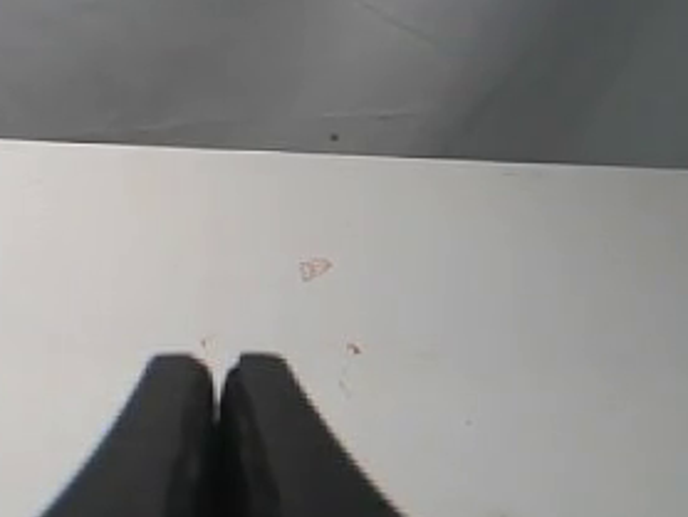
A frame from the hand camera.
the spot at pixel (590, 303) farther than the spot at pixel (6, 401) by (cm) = 11.4
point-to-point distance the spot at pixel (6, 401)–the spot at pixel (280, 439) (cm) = 39.0
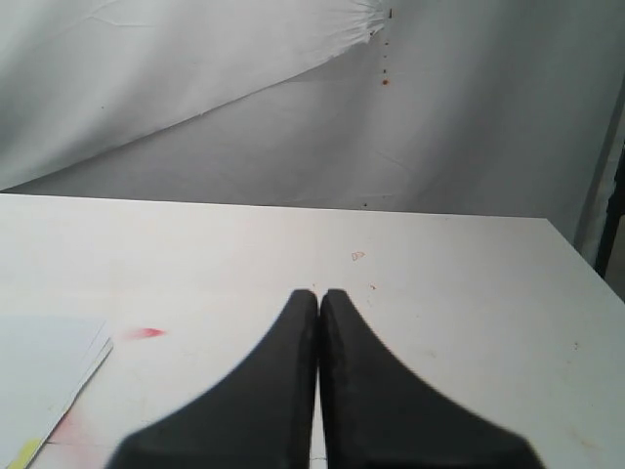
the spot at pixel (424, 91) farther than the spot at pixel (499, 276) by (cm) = 33.2
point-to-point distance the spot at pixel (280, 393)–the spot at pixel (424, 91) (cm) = 87.4
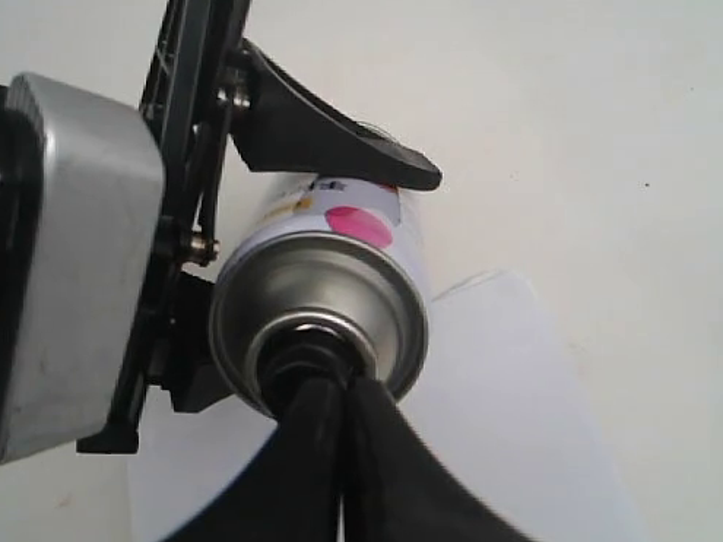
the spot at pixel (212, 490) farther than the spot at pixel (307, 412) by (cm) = 25.4
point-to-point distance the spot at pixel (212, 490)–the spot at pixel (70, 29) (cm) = 44.0
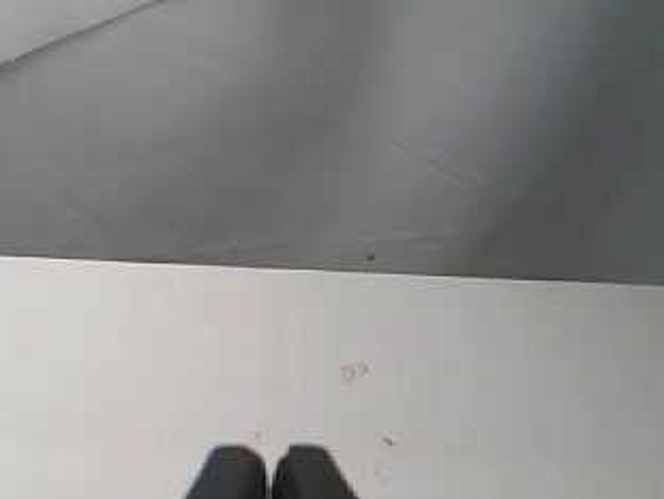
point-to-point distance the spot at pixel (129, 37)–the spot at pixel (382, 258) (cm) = 30.4
